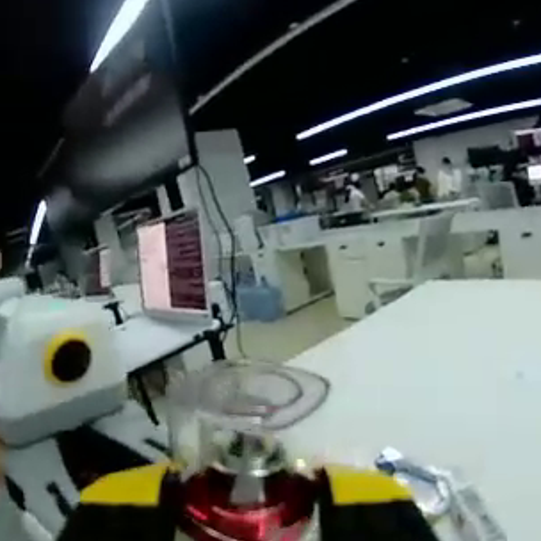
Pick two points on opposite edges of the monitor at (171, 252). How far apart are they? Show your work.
True span ≈ 21.6 cm
Edges: (168, 217), (176, 311)
Span in the image = √((176 - 168)² + (311 - 217)²) = 94 px
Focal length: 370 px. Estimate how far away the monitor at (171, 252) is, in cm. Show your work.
Depth = focal length × true span / span in the image = 370 × 21.6 / 94 = 85.0 cm
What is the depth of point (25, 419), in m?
0.141
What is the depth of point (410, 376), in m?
0.598
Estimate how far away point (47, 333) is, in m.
0.146
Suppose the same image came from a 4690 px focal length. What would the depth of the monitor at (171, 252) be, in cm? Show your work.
Depth = focal length × true span / span in the image = 4690 × 21.6 / 94 = 1077.7 cm
